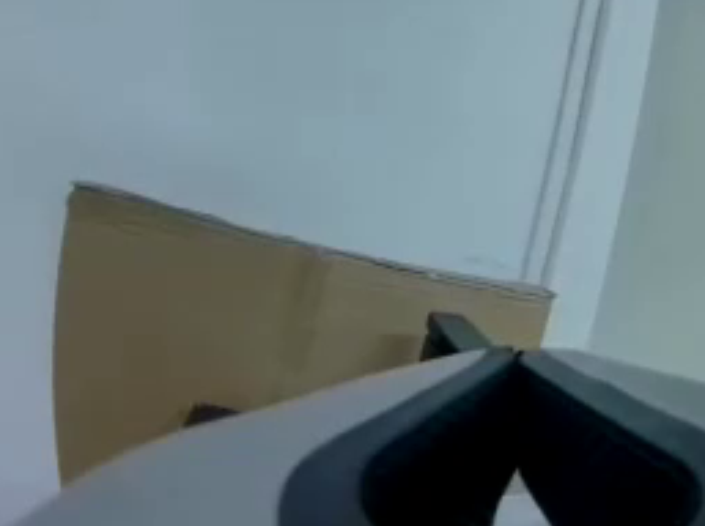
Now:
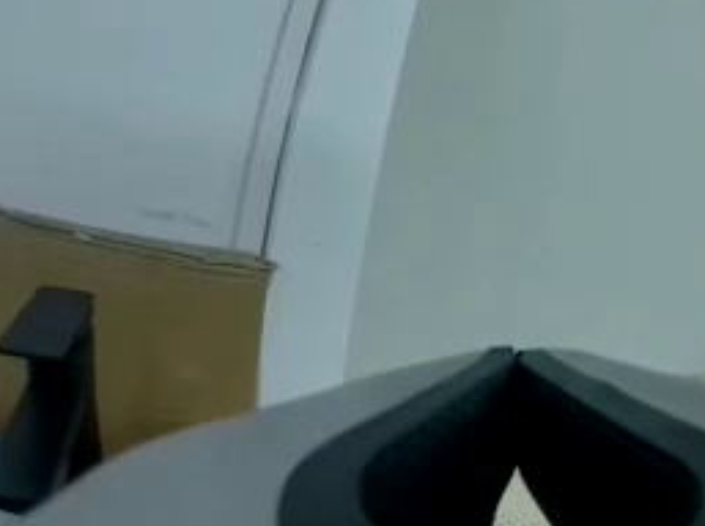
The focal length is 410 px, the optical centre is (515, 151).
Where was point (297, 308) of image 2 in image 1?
[562, 323]
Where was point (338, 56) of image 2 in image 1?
[597, 150]
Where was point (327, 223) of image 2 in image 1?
[586, 264]
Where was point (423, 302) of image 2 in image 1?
[602, 325]
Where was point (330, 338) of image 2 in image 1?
[578, 345]
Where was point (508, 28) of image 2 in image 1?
[671, 107]
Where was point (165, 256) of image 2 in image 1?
[489, 287]
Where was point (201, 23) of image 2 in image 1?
[505, 125]
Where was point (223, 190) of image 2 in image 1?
[518, 241]
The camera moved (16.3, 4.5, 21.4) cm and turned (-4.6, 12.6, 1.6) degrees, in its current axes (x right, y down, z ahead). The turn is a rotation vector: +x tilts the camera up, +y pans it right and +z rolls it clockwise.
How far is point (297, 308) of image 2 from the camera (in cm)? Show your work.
Match in image 1: (562, 323)
Lens distortion: too large to triangulate
Depth by eye ≈ 36.7 cm
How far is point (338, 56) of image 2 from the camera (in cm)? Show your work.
Match in image 1: (597, 150)
Lens distortion: too large to triangulate
Depth by eye ≈ 38.8 cm
